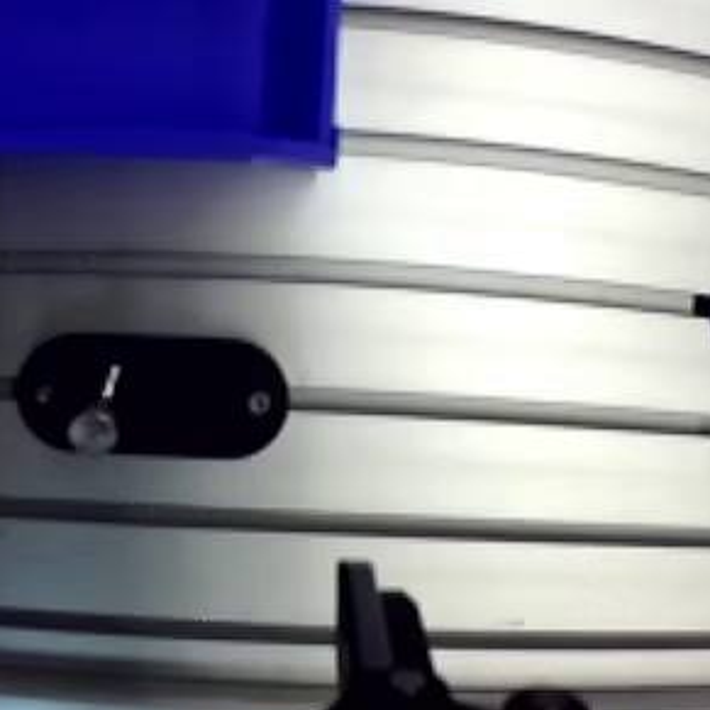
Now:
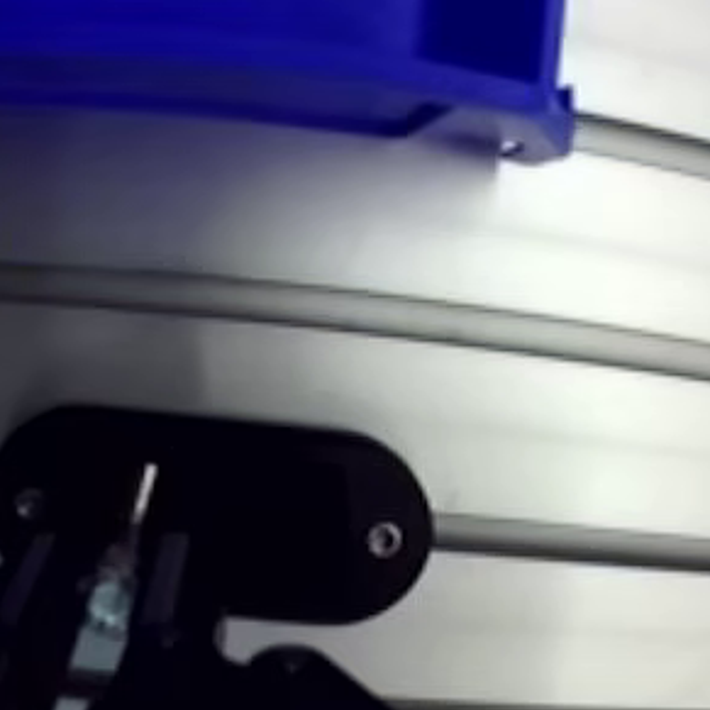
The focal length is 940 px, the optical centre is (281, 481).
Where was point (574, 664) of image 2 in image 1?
[402, 486]
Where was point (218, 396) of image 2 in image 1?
[158, 323]
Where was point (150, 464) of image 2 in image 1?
[114, 365]
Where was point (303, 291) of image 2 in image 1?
[205, 257]
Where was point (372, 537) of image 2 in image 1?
[251, 401]
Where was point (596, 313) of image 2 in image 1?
[392, 256]
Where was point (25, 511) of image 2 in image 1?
[43, 398]
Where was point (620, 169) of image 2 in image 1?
[409, 164]
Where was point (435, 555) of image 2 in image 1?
[292, 413]
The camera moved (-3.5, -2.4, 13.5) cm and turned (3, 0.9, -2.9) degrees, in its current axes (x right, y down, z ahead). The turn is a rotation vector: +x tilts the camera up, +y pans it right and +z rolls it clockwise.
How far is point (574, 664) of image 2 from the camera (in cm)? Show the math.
Same point in image 1: (402, 486)
Lens distortion: too large to triangulate
Depth by eye ≈ 23.3 cm
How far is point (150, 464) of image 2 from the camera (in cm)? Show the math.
Same point in image 1: (114, 365)
Lens distortion: small
Without the rotation = (114, 365) rotated by (-3, -0.9, 2.9) degrees = (104, 406)
Parallax in y = 406 − 464 = -58 px
Pixels from centre = 406 − 481 = -75 px
Depth = (focal length × move down − pixels from centre × move ahead) / parallax = (940 × (-2.4) − (-75) × 13.5) / (-58) = (-2256 − (-1012.5)) / (-58) = -1243.5 / (-58) = 21.4 cm
